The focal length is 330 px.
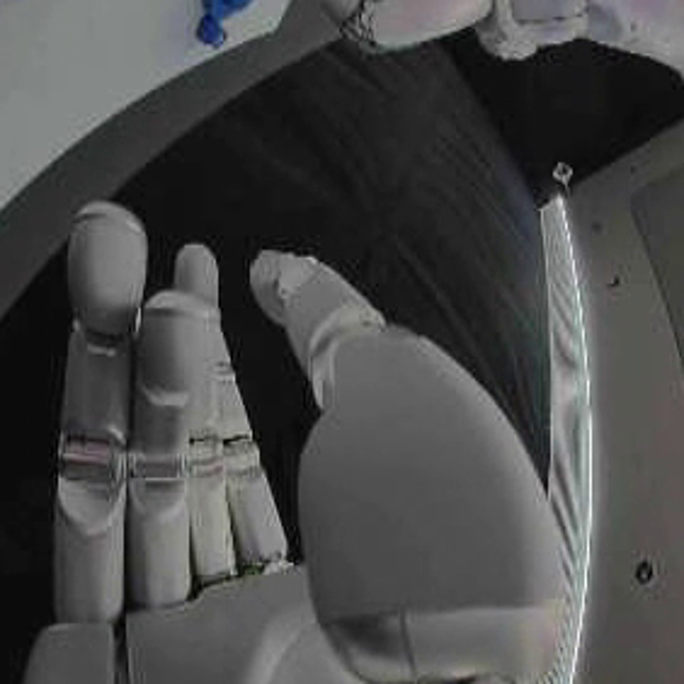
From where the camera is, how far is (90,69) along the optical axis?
0.135 metres

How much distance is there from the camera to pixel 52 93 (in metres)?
0.117

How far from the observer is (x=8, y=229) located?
15.1 centimetres

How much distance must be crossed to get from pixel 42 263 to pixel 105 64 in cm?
15.8

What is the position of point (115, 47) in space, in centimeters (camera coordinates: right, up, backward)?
(-13.3, 15.4, -14.2)

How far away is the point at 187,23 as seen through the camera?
0.192 meters

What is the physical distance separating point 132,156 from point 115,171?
0.024m

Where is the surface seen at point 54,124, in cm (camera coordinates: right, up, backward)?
(-16.8, 11.3, -13.3)

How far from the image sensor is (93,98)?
15.3 cm

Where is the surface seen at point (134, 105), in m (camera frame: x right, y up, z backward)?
(-0.179, 0.179, -0.230)

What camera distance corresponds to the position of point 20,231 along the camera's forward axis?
164 millimetres

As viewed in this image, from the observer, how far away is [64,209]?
0.672 ft

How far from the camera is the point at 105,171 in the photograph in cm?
23.8

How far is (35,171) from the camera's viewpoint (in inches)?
5.36
